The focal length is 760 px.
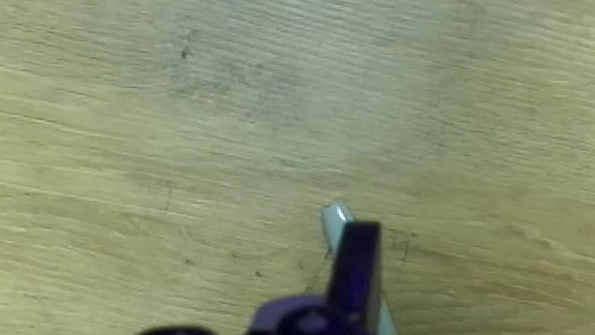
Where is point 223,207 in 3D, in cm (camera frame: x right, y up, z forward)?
(-3.6, -2.1, 39.9)

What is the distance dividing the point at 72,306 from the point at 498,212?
0.224 metres

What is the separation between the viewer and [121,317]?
1.340 feet

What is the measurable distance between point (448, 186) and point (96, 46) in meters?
0.189

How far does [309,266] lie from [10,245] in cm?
14.9

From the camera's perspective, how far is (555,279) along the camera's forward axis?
1.278 feet

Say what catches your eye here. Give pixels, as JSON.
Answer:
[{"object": "marker", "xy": [335, 221]}]

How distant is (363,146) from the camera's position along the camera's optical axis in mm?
390

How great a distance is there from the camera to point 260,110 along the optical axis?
39.2 cm

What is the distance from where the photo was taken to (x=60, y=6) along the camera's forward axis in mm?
395

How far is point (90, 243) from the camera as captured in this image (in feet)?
1.331

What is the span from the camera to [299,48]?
0.388 metres

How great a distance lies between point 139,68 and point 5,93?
65mm

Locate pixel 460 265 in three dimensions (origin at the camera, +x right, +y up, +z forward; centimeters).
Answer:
(8.6, -5.2, 39.2)

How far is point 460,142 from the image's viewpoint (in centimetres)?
38.6
